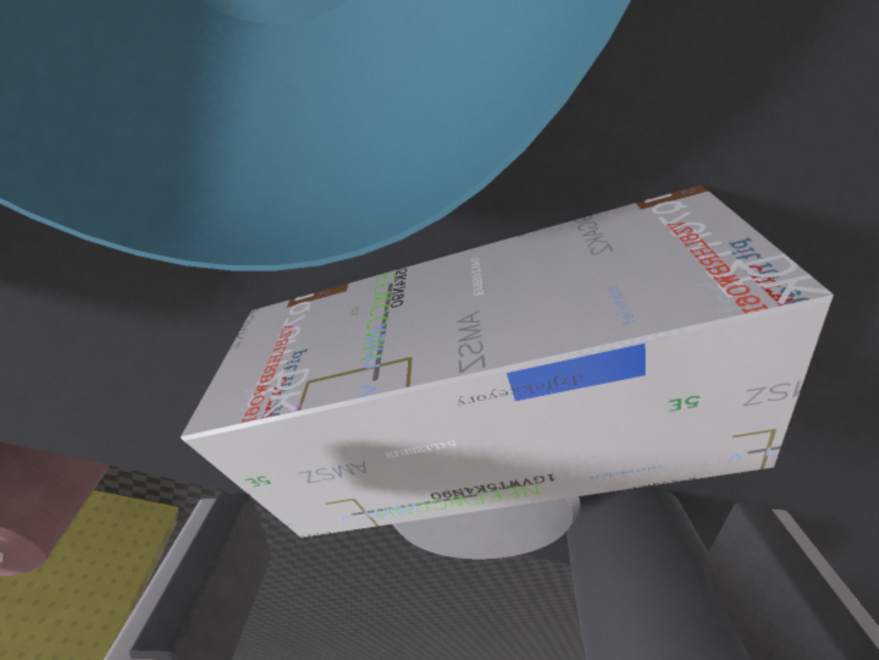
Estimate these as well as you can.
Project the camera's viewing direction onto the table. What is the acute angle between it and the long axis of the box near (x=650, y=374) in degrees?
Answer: 72
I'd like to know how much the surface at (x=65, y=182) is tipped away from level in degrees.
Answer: 78
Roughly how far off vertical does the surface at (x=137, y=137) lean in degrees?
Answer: 35
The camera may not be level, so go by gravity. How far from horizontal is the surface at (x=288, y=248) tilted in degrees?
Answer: 85
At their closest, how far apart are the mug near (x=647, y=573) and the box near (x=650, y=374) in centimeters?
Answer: 10.3
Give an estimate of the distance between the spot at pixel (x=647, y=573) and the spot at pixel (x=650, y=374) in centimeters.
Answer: 15.4
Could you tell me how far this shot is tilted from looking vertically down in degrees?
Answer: 40
